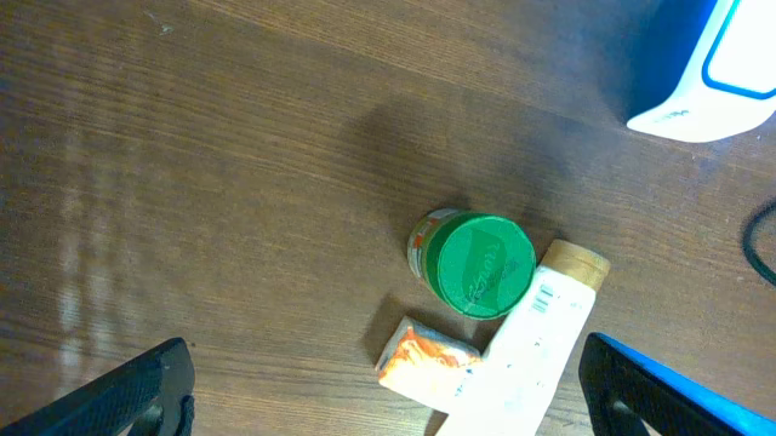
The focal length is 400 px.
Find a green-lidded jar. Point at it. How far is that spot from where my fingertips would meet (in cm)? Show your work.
Where the fingertips would meet: pixel (385, 357), depth: about 9.5 cm
Green-lidded jar: pixel (469, 248), depth: about 24.1 cm
Forward = object depth - fingertip depth = 24.1 - 9.5 = 14.6 cm
Right of the fingertips: about 5.0 cm
Down from the fingertips: about -1.5 cm
Total distance = sqrt(forward^2 + right^2 + down^2) = sqrt(14.6^2 + 5.0^2 + (-1.5)^2) = 15.5 cm
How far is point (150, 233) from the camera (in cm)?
28.6
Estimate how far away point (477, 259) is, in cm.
24.3
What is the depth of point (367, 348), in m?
0.321
